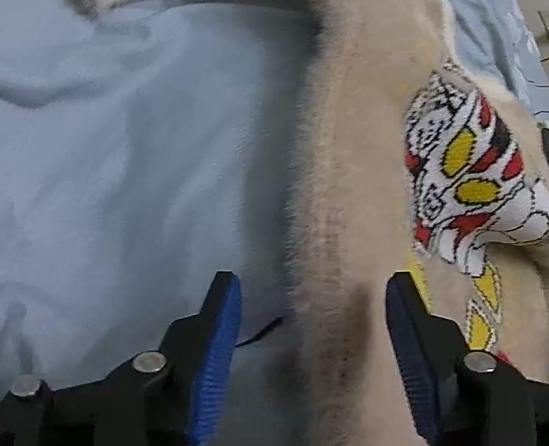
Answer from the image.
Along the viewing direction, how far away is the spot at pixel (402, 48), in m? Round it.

0.19

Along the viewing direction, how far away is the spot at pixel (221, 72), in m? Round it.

0.19

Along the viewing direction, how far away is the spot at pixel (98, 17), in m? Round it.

0.19

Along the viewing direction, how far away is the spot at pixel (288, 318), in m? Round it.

0.15

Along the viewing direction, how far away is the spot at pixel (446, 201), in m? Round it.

0.23

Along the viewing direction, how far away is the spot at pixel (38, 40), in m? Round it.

0.16

